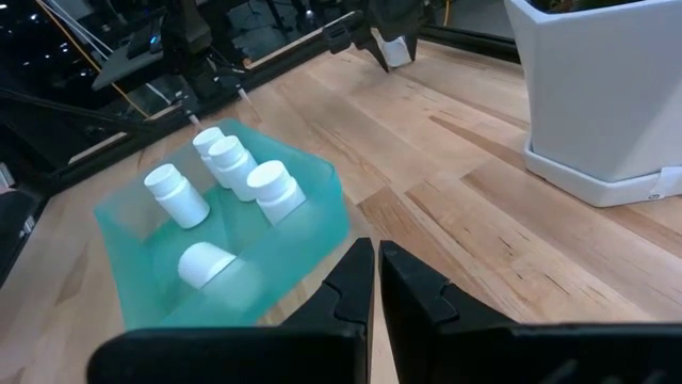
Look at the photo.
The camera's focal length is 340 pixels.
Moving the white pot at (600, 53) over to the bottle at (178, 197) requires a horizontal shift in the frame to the left.
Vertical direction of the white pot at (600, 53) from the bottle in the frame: up
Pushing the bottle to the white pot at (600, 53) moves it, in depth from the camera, closer
